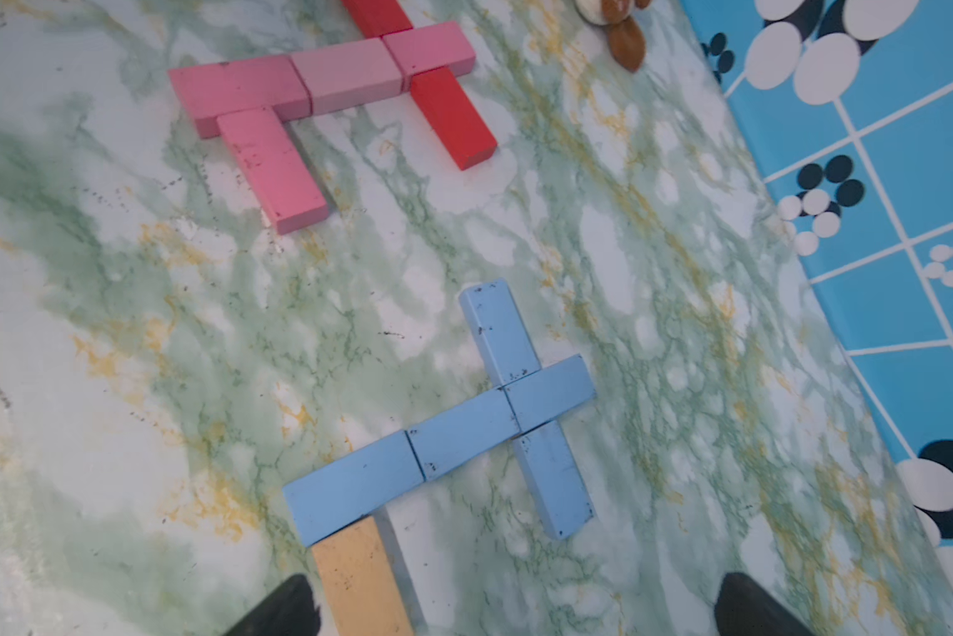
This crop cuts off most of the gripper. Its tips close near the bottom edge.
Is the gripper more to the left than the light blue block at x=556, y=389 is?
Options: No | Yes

Yes

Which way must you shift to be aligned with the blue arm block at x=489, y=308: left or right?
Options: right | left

left

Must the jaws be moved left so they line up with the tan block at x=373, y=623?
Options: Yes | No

Yes

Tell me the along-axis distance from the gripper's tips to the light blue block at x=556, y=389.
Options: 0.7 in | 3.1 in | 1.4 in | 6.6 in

6.6 in

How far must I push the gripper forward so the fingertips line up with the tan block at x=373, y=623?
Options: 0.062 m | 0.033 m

0.062 m

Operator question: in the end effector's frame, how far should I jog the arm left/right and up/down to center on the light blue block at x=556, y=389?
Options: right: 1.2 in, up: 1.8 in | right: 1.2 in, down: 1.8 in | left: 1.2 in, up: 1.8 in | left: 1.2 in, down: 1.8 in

right: 1.2 in, down: 1.8 in

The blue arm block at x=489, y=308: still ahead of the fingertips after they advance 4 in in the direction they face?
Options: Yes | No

Yes

